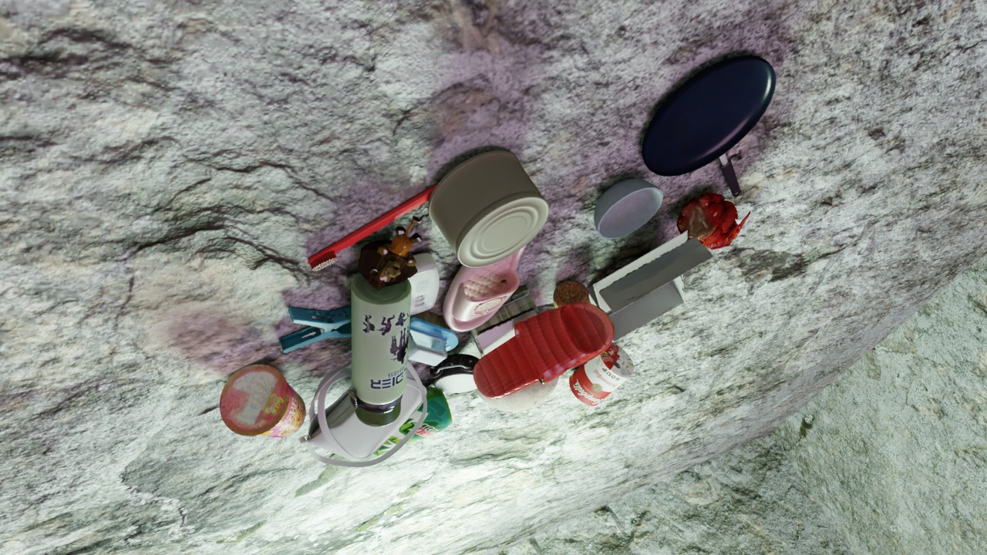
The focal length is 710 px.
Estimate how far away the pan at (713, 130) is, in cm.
101.2
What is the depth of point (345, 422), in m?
1.03
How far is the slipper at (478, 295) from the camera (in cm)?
101.0
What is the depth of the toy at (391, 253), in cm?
85.1
